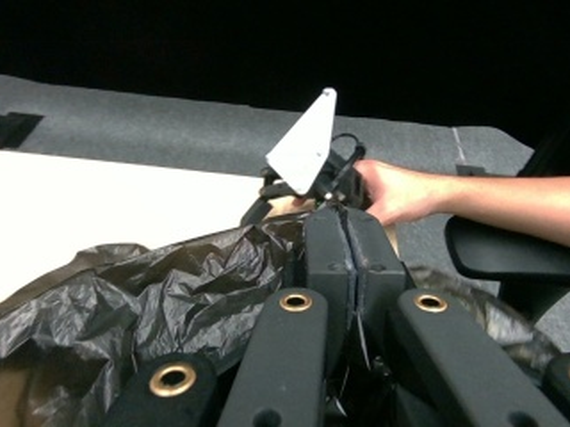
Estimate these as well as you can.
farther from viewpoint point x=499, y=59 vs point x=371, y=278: point x=499, y=59
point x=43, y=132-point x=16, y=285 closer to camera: point x=16, y=285
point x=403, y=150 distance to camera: 162 cm
